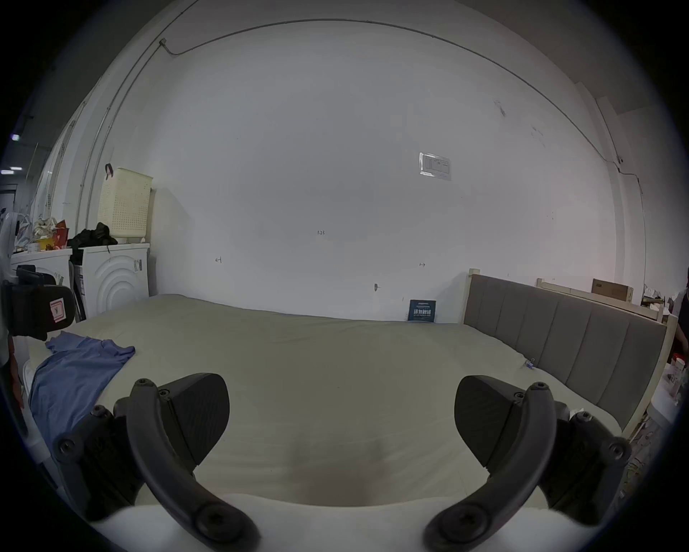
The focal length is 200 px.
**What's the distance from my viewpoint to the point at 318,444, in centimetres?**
30.0 cm

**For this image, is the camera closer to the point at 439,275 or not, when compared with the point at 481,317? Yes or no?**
no

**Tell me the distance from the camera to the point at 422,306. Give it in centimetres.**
118.2 cm

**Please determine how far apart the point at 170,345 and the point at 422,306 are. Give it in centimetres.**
127.5 cm

